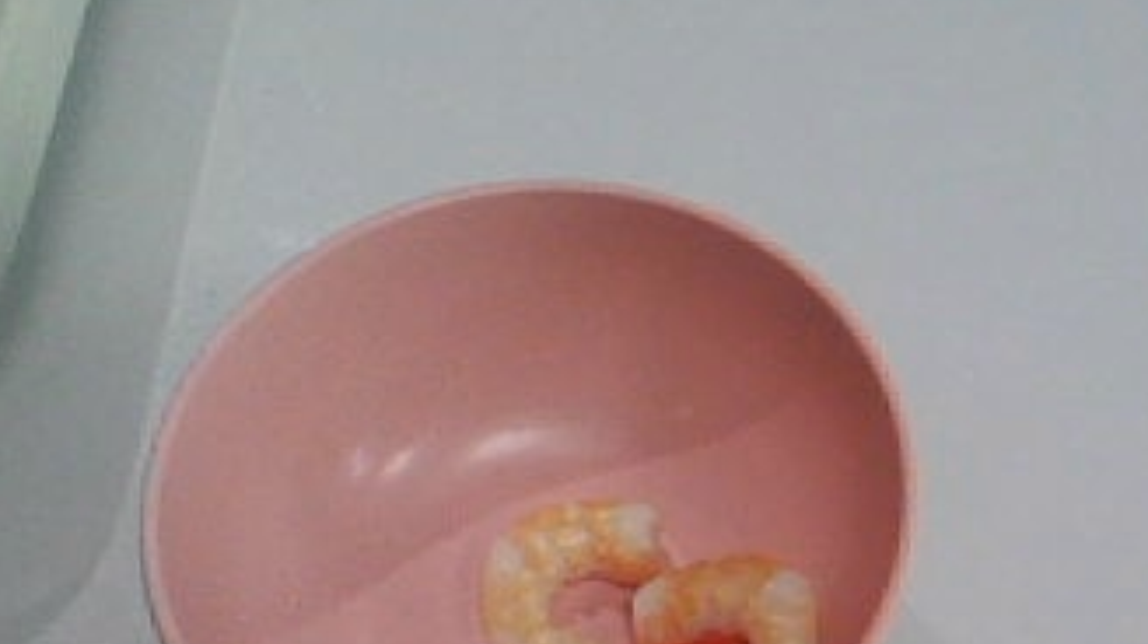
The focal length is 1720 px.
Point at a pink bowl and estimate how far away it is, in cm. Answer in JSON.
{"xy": [495, 351], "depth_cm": 35.0}
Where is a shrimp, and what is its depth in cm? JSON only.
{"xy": [743, 596], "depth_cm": 33.6}
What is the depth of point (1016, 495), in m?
0.373
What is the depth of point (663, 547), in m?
0.350
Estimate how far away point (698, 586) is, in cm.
34.0
